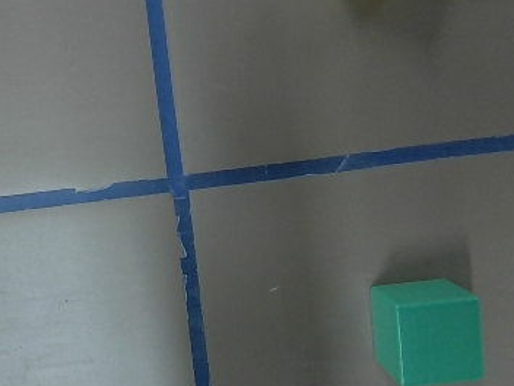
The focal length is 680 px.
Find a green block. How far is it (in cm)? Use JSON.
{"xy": [427, 322], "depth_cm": 38.8}
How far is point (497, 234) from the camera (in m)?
0.43
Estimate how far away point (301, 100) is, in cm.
42.1
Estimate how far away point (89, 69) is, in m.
0.41
